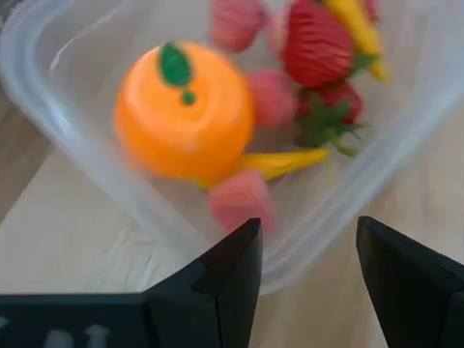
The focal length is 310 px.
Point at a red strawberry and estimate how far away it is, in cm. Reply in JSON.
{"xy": [319, 47], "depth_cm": 14.1}
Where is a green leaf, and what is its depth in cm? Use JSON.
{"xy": [175, 67], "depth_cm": 11.7}
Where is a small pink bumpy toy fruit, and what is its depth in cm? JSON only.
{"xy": [240, 197], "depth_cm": 13.2}
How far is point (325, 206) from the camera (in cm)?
16.7
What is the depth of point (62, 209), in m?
0.144
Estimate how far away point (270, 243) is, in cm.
15.5
